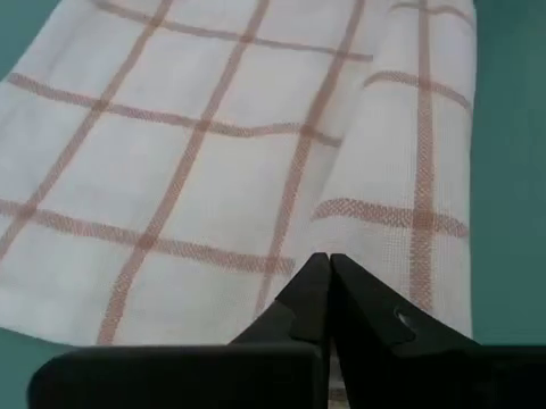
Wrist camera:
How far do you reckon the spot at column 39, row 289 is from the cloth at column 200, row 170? 0.086 m
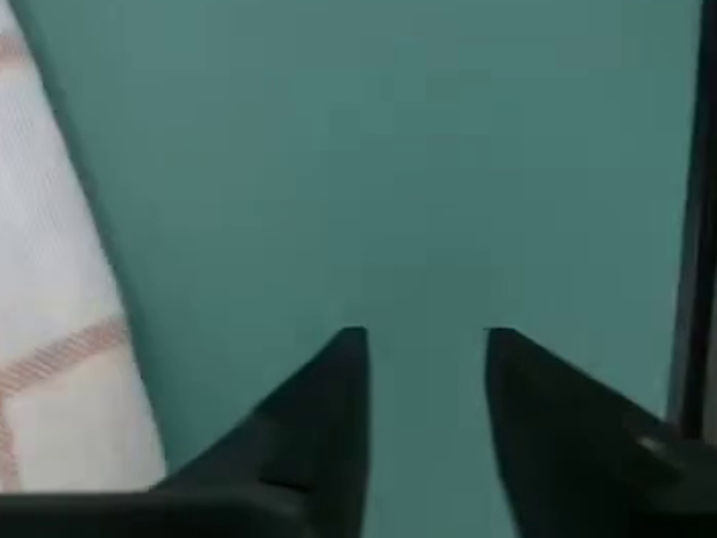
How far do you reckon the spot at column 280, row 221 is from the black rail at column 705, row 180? 0.111 m
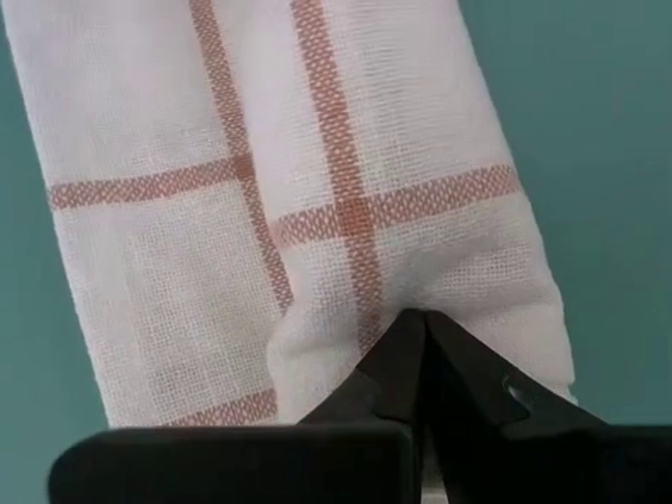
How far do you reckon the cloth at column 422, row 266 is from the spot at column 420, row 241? 0.006 m
